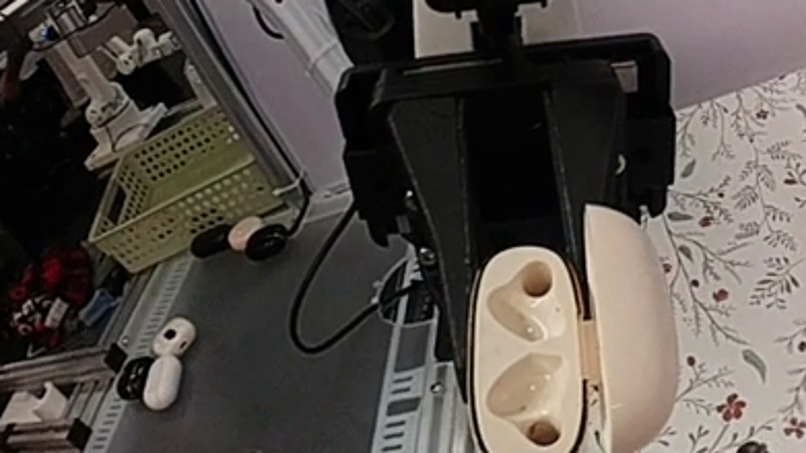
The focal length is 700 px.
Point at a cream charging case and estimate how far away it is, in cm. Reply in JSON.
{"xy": [572, 367], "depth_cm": 12.8}
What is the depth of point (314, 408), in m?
0.555
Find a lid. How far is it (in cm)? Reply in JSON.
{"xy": [635, 349], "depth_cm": 11.6}
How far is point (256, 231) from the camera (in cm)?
79.7
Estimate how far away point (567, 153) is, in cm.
17.5
